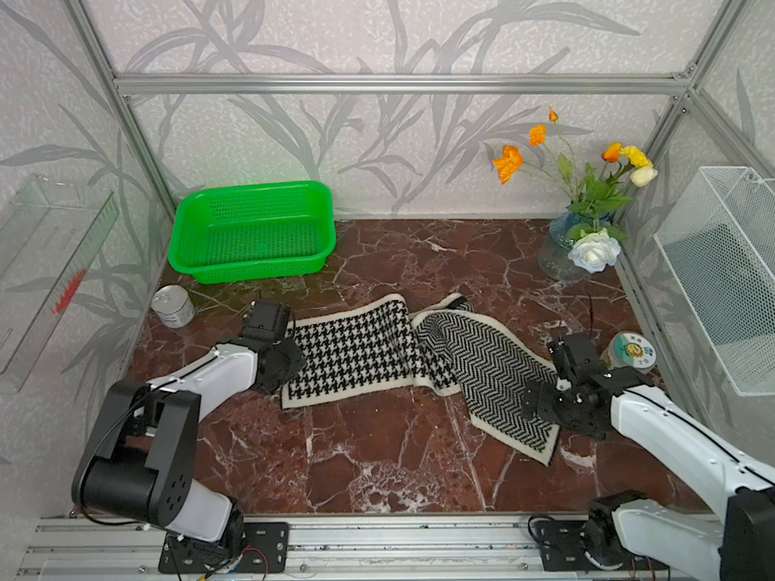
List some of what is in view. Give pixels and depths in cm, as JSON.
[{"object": "glass vase with flowers", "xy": [582, 235], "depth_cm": 83.8}, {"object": "white wire mesh basket", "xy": [756, 308], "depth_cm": 87.4}, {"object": "silver tin can", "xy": [174, 306], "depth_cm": 98.7}]
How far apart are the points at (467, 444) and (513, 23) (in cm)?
80.9
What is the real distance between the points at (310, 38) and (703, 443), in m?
0.900
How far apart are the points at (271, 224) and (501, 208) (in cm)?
62.4
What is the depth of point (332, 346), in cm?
98.6
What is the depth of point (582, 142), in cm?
110.9
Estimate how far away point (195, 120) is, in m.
1.052
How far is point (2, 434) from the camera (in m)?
0.709
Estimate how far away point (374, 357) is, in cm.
96.8
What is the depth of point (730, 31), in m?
0.866
